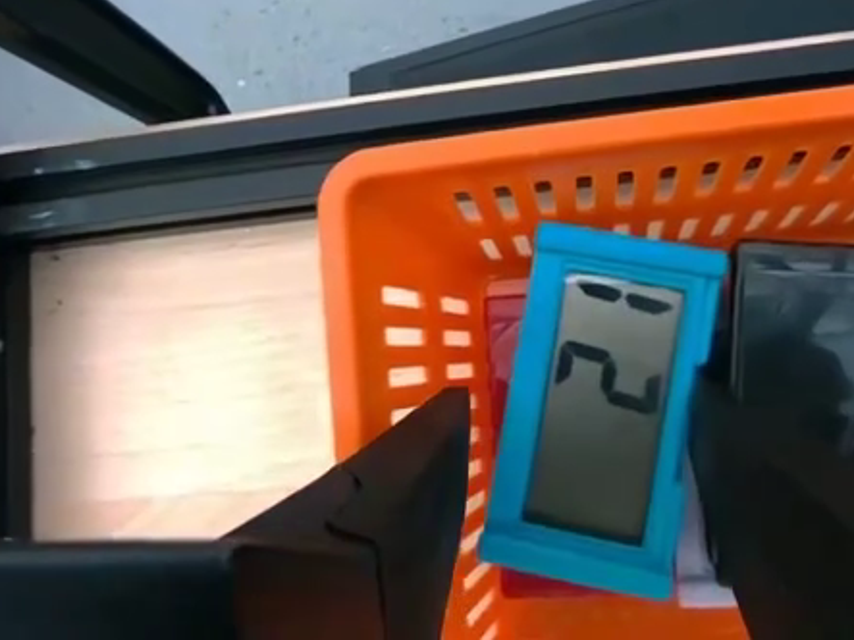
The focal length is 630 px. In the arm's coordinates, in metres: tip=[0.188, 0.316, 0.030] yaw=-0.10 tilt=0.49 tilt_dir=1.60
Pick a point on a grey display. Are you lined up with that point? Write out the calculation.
Grey display: at (602, 409)
Going straight down, the gripper lands at: (577, 408)
Error right in the picture ≈ 0.004 m
Error up in the picture ≈ -0.001 m
Picture right, in the arm's axes = (cos(yaw), sin(yaw)) = (cos(-0.10), sin(-0.10)) = (0.995, -0.100)
Picture up, in the arm's axes = (-sin(yaw), cos(yaw)) = (0.100, 0.995)
Move = error right × picture right + error up × picture up = 0.004 × (0.995, -0.100) + (-0.001) × (0.100, 0.995) = (0.004, -0.001) m
New position = tip + move = (0.188, 0.316) + (0.004, -0.001) = (0.192, 0.315) m
Length of the move = √(0.004² + (-0.001)²) = 0.004 m
Lined up (within 0.02 m)? 0.004 < 0.02, so yes
